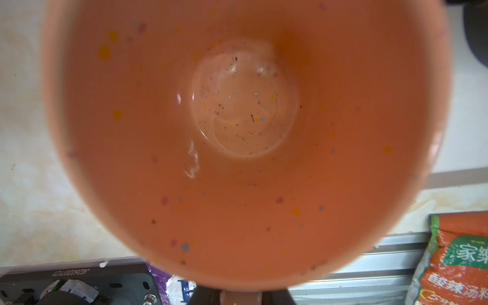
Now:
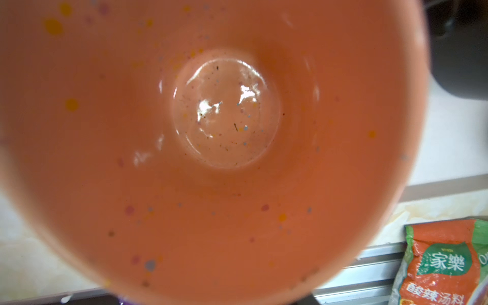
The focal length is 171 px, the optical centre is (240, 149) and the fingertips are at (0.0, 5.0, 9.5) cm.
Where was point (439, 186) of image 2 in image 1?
[473, 174]
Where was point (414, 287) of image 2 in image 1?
[436, 278]
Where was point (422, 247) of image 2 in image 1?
[448, 238]
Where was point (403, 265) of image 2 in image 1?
[425, 256]
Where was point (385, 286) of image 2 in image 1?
[406, 275]
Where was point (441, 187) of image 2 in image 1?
[475, 175]
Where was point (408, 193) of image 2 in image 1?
[434, 180]
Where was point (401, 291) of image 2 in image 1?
[422, 281]
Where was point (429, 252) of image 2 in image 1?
[457, 243]
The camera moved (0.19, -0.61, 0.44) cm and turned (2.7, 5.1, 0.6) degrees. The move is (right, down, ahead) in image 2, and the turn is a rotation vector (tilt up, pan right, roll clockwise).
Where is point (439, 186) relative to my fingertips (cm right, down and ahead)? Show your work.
Match in image 1: (473, 174)
Lens distortion: small
Corrected for the turn = (473, 174) rotated by (-2.7, -5.1, -0.6) degrees = (436, 177)
Parallax in y = 177 - 186 = -9 px, too small to triangulate
Depth by eye ~ 14.0 cm
Right of the camera ~ 16.4 cm
Down from the camera ~ 2.9 cm
Offset = (right, down, depth) - fingertips = (16.4, 2.9, 14.0) - (0.0, 5.0, 9.5) = (16.4, -2.1, 4.5) cm
Between the fingers? no
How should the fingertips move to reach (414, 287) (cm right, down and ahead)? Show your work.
Match in image 1: (436, 278)
Lens distortion: small
Corrected for the turn = (436, 278) rotated by (-2.7, -5.1, -0.6) degrees = (411, 276)
Parallax in y = 276 - 287 = -11 px
Pixels from centre = 276 - 149 = 127 px
Depth = (focal length * move down - pixels from centre * move ahead) / parallax = (171 * (-0.61) - 127 * 0.44) / (-11) = (-104.31 - 55.88) / (-11) = -160.19 / (-11) = 14.6 cm
Right of the camera ~ 14.9 cm
Down from the camera ~ 11.1 cm
Offset = (right, down, depth) - fingertips = (14.9, 11.1, 14.6) - (0.0, 5.0, 9.5) = (14.9, 6.1, 5.1) cm
Between the fingers? no
